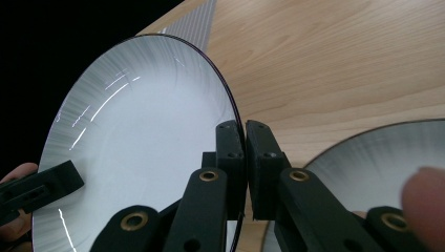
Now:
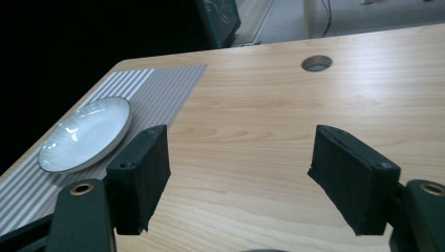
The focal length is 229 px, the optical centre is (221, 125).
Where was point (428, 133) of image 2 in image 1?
out of view
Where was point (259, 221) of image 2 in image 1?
[338, 116]
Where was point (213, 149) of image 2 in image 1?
[256, 70]
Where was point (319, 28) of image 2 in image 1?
out of view
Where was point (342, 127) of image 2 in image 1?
out of view
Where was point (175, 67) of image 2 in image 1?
[186, 14]
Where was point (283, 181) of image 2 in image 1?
[353, 64]
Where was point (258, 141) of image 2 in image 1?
[305, 38]
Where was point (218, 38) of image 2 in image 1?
out of view
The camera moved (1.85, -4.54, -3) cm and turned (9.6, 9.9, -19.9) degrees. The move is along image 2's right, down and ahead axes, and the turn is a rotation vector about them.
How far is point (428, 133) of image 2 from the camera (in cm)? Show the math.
Same point in image 1: out of view, so can't triangulate
Estimated depth ≈ 24.7 cm
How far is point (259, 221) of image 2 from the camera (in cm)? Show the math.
Same point in image 1: (338, 116)
Lens distortion: small
Corrected for the turn = (338, 116) rotated by (-9.6, -9.9, 19.9) degrees = (284, 185)
Parallax in y = 185 - 221 = -36 px
Pixels from centre = 185 - 125 = 60 px
Depth = (focal length × move down - pixels from centre × move ahead) / parallax = (229 × (-4.54) - 60 × (-3)) / (-36) = (-1039.66 - (-180)) / (-36) = -859.66 / (-36) = 23.9 cm
